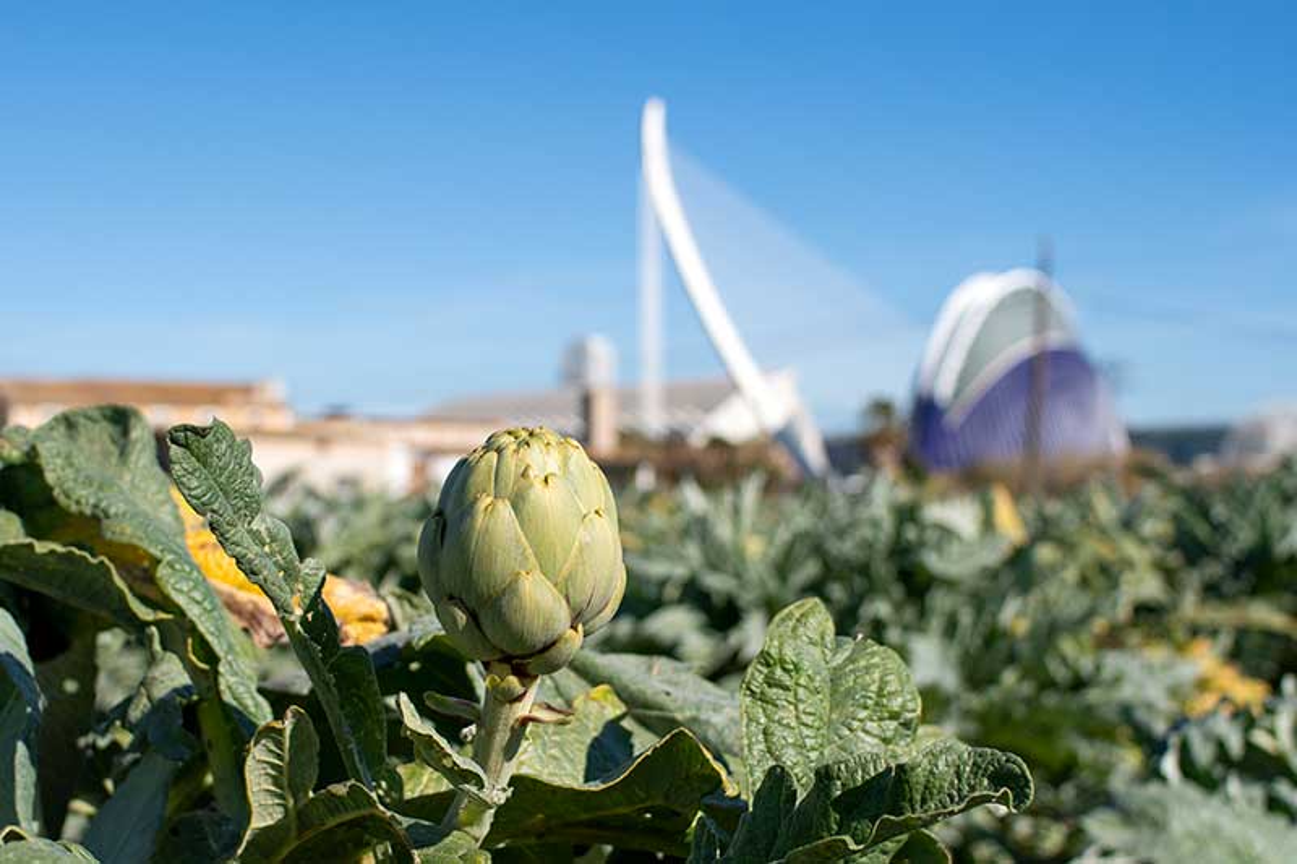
| the green artichoke near <522, 551> width estimate | 8 centimeters |
| nearer of the yellowing leaf near <258, 605> and the large green leaf near <286, 585> | the large green leaf |
| the green artichoke near <522, 551> z distance from camera | 91 centimeters |
